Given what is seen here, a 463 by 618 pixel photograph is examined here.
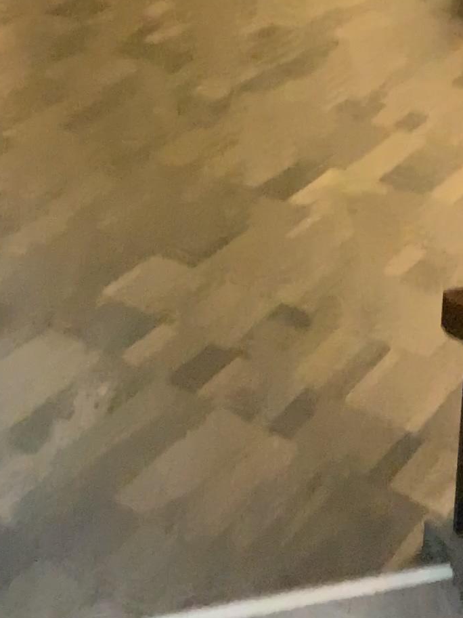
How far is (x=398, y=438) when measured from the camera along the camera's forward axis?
4.08 meters

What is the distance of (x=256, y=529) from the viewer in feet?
12.2

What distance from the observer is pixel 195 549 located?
3.65 meters

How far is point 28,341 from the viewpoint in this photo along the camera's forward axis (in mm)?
4636

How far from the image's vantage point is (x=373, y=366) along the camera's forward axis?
4.43 metres

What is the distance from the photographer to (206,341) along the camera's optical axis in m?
4.61

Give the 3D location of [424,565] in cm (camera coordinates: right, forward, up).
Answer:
(61, 350, -80)

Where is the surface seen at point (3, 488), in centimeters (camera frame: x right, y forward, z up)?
(-81, 391, -63)

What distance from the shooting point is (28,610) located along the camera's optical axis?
3424 millimetres

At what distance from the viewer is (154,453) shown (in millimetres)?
4040

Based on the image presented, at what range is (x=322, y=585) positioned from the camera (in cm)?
349
